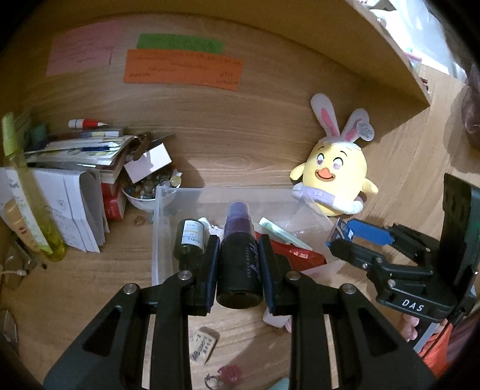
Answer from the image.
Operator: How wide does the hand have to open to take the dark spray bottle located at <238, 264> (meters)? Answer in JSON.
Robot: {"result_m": 0.023}
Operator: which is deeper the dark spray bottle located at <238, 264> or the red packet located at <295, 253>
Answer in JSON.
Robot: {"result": "red packet"}
